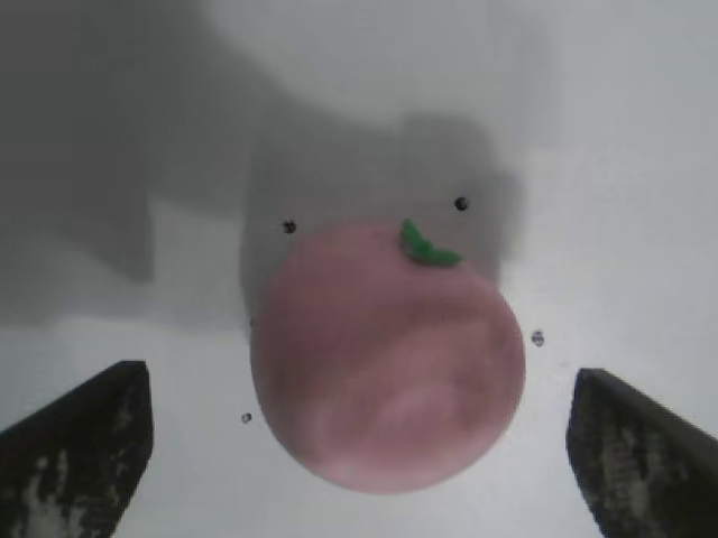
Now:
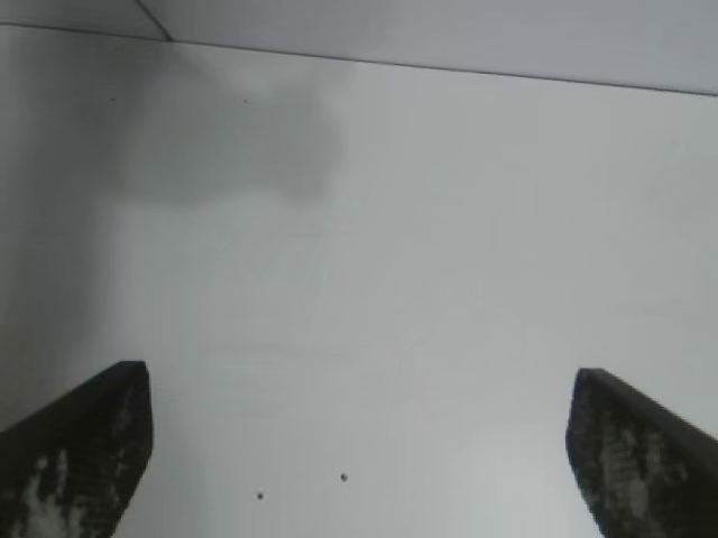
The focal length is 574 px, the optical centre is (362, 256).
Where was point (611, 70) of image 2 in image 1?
out of view
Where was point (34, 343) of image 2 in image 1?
out of view
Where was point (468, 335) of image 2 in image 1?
out of view
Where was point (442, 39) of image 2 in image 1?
out of view
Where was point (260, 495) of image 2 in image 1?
[290, 227]
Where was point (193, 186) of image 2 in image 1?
out of view
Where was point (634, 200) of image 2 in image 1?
out of view
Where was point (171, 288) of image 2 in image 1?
out of view
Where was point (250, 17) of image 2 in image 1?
out of view
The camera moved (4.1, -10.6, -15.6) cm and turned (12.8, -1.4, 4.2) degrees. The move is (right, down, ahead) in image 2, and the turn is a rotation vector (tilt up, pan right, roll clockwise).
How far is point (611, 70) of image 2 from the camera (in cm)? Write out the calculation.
In image 1: out of view, so can't triangulate
Estimated depth ≈ 32.9 cm
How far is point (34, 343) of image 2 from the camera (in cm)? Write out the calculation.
In image 1: out of view, so can't triangulate
Estimated depth ≈ 33.5 cm
